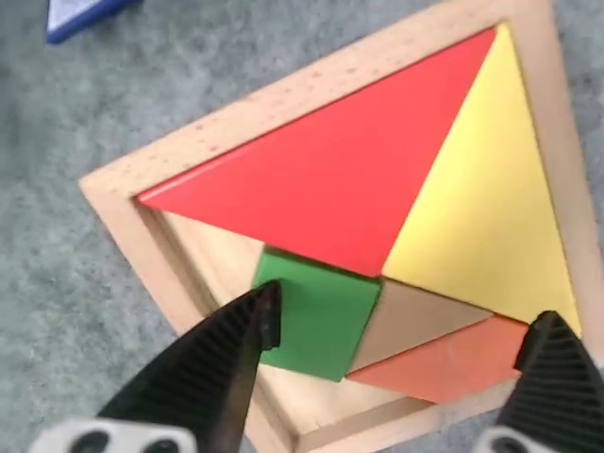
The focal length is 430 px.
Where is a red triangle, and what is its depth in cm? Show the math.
Pixel: (324, 188)
Edges: (315, 111), (384, 259)
Span in the image = √((384 - 315)² + (259 - 111)²) = 163 px
Physical span ≈ 4.6 cm
Depth = focal length × physical span / span in the image = 430 × 4.6 / 163 = 12.1 cm
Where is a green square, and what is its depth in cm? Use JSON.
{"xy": [327, 301], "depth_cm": 12.6}
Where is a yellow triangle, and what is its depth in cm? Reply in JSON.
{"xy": [478, 243], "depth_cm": 12.0}
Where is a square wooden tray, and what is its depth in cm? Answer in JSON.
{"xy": [193, 266], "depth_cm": 12.6}
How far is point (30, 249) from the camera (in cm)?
12.4
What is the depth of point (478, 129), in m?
0.108
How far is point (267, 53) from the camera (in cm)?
11.2
